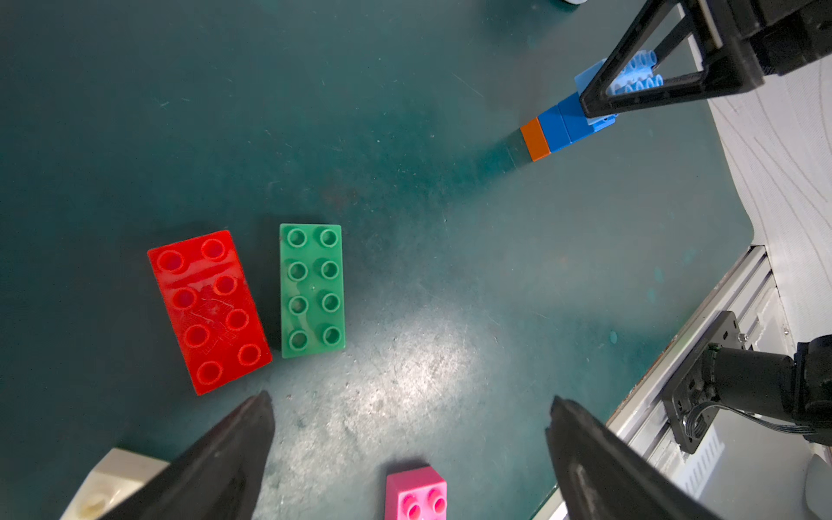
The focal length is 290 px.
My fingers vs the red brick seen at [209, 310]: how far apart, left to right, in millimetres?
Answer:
Left by 92 mm.
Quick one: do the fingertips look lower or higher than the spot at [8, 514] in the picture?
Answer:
Higher.
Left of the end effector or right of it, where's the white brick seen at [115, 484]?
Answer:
Left.
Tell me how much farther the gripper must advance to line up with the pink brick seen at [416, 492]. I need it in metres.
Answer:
0.025 m.
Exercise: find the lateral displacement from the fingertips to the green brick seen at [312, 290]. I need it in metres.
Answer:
Left by 0.052 m.
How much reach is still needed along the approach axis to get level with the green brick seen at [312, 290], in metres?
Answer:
0.064 m.
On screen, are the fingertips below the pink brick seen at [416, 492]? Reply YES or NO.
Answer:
NO.
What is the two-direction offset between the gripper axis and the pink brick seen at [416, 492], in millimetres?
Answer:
Right by 2 mm, down by 95 mm.
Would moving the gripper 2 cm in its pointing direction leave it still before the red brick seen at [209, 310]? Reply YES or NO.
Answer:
YES.
